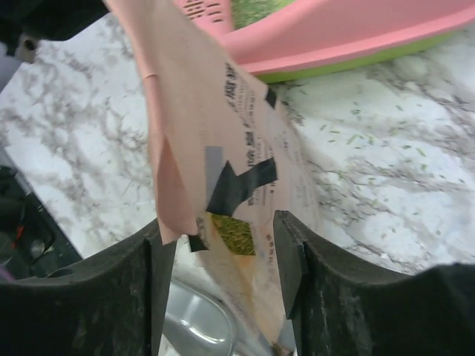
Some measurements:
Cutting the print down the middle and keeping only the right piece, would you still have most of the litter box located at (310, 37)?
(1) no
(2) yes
2
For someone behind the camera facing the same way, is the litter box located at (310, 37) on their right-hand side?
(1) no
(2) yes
2
